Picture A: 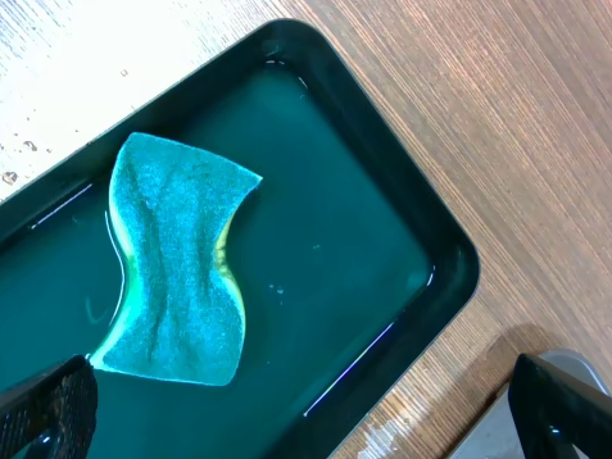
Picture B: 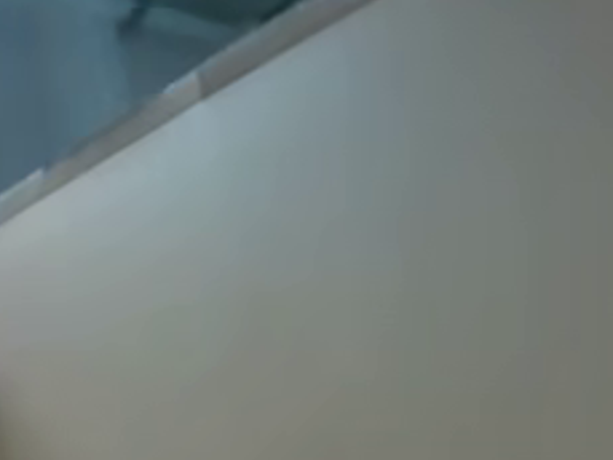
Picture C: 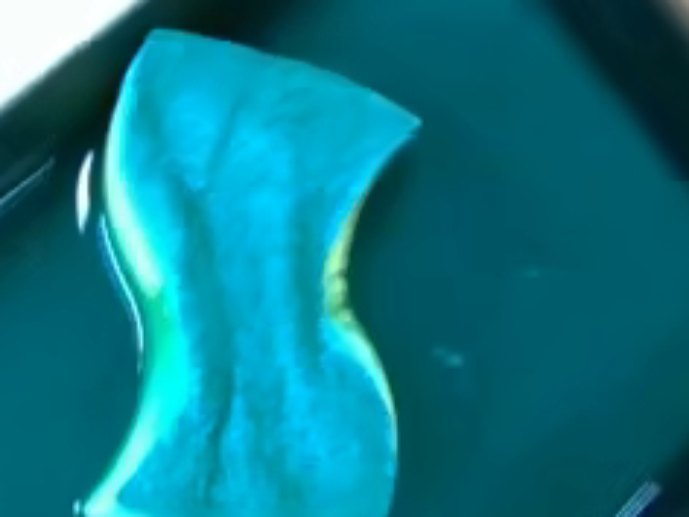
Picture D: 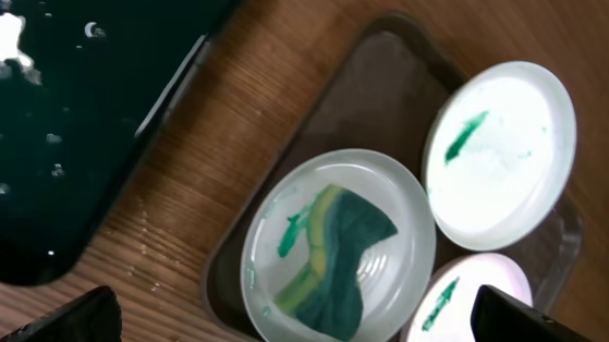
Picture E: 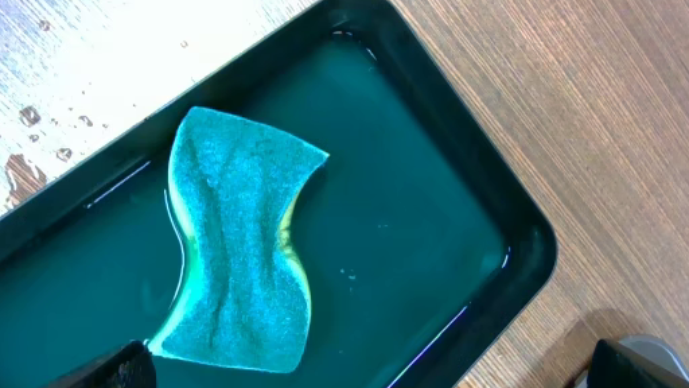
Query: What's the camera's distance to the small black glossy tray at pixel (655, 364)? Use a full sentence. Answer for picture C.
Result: From where the picture was taken, the small black glossy tray at pixel (655, 364) is about 26.7 centimeters away.
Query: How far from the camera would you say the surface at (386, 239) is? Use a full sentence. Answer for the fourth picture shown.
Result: The surface at (386, 239) lies at roughly 32.9 centimeters from the camera.
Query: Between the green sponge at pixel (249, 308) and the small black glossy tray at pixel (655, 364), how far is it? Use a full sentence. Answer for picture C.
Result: The distance from the small black glossy tray at pixel (655, 364) to the green sponge at pixel (249, 308) is 12.4 centimeters.
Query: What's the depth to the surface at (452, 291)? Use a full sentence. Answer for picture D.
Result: From the look of it, the surface at (452, 291) is 37.0 centimeters from the camera.
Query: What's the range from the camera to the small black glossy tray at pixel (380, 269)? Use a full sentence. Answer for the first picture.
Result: The camera sees the small black glossy tray at pixel (380, 269) at a depth of 26.3 centimeters.
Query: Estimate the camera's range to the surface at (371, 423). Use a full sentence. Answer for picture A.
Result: Along the camera's viewing axis, the surface at (371, 423) is 25.8 centimeters out.
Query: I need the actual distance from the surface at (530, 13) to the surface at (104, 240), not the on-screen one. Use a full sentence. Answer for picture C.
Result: The distance of the surface at (530, 13) from the surface at (104, 240) is about 13.5 centimeters.
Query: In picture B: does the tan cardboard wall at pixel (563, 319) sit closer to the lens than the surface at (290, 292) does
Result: yes
